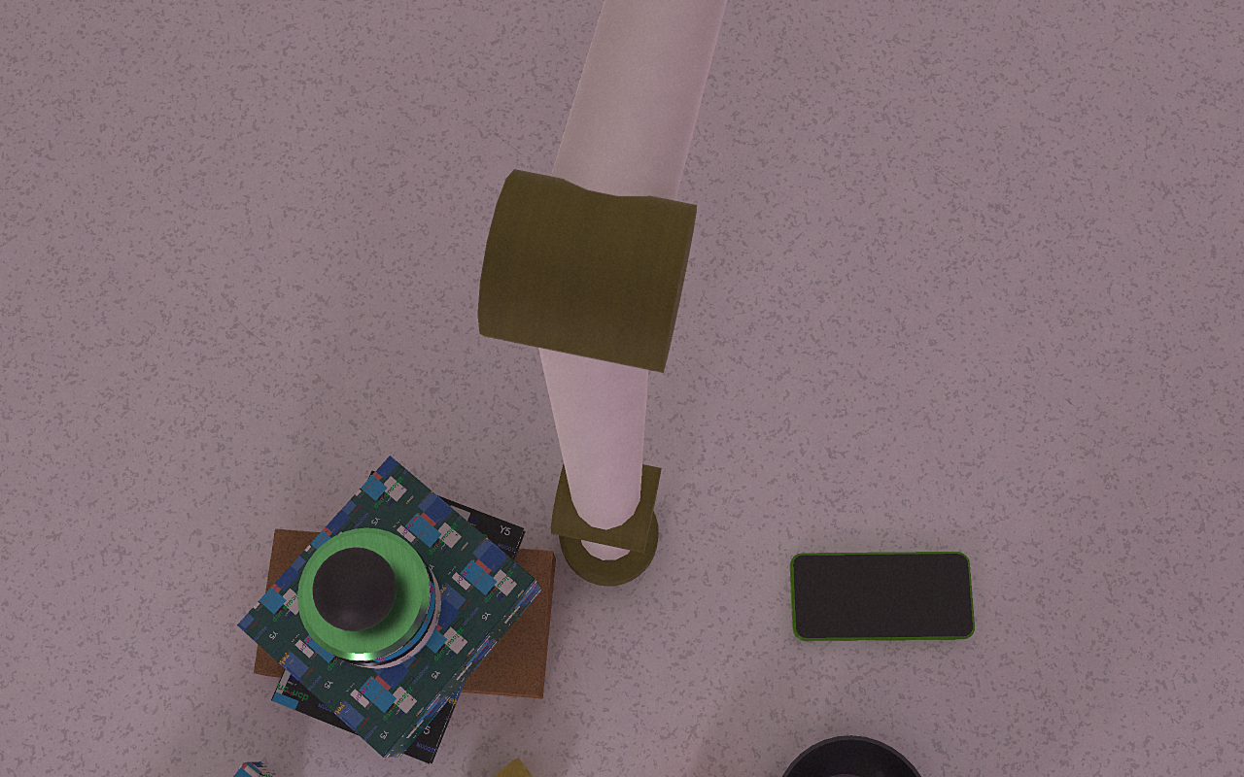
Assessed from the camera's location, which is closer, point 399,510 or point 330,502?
point 399,510

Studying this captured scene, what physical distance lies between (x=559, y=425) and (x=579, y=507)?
0.681 ft

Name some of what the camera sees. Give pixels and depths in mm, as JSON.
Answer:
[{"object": "phone", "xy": [881, 596], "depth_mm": 1042}]

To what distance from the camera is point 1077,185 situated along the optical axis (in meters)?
1.142

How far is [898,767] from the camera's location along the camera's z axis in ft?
3.255

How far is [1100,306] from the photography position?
3.653 feet

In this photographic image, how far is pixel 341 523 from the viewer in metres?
0.928

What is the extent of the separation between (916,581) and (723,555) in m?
0.154

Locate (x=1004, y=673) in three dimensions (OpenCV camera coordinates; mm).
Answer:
(300, 223, 1034)

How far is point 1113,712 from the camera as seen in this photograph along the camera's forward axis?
1.026 m

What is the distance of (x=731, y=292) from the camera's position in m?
1.117

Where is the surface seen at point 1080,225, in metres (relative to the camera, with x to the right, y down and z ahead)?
(0.393, -0.140, 1.133)

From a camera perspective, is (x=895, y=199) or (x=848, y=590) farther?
(x=895, y=199)

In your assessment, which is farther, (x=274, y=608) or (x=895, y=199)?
(x=895, y=199)

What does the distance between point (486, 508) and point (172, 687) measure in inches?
11.02

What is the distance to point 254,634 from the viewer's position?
908 millimetres

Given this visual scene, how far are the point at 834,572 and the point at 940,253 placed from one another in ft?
0.959

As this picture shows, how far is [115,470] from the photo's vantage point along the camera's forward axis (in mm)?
1077
